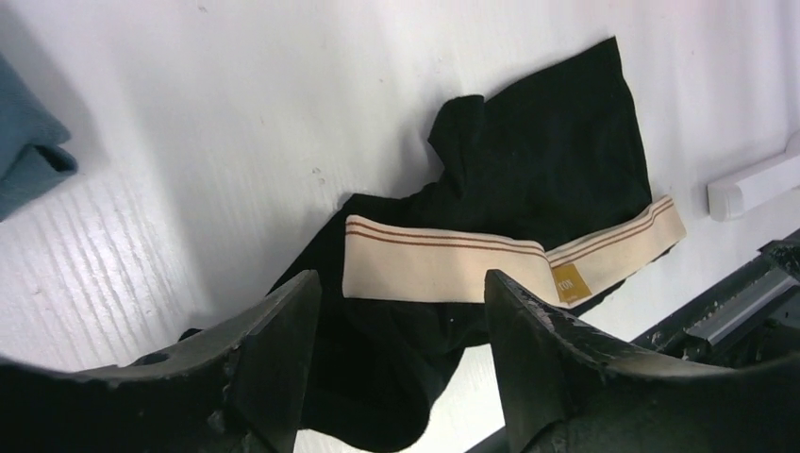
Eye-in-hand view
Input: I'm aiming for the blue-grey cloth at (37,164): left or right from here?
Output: Should be left.
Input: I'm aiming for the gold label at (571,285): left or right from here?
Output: Should be right.
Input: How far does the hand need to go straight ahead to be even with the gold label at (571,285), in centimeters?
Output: About 5.3 cm along the axis.
